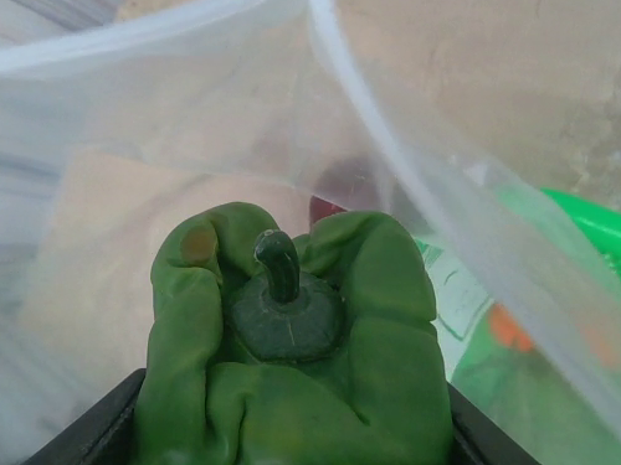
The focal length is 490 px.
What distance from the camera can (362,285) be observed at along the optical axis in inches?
3.80

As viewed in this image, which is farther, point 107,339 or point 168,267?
point 107,339

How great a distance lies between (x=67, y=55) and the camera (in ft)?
1.762

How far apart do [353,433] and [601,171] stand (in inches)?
12.40

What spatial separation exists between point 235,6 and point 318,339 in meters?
0.436

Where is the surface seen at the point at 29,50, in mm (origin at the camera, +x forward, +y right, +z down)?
(536, -322, -209)

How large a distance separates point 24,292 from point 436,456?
0.615m

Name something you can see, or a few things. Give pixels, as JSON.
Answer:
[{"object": "green toy bell pepper", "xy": [283, 371]}]

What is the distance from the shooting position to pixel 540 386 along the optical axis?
0.323 meters

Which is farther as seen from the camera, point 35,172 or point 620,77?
point 35,172

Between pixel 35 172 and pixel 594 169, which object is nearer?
pixel 594 169

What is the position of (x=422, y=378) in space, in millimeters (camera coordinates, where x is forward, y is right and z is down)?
(83, 19, 25)

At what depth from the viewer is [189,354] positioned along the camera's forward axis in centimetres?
8.2

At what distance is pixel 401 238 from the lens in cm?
10.4

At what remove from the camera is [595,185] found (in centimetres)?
32.5

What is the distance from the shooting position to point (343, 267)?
10.7cm

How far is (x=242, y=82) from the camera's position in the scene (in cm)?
45.7

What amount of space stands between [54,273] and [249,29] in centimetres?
35.0
